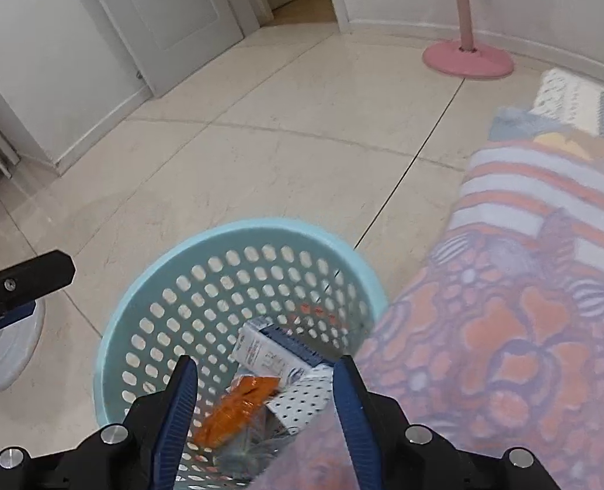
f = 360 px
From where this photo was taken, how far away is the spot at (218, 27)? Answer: Roughly 72.9 inches.
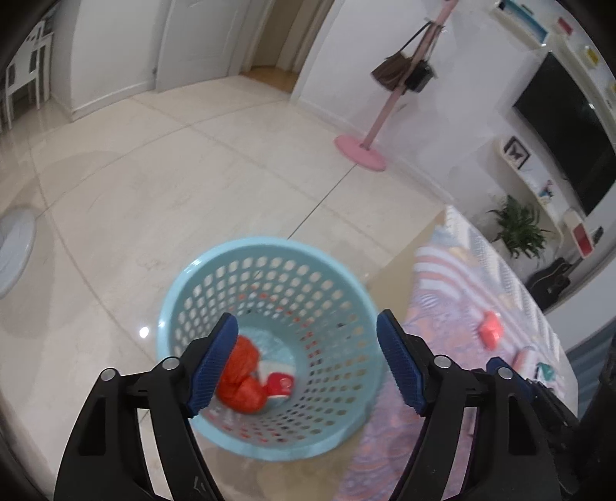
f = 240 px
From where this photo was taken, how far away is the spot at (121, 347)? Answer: Roughly 16.0 inches.
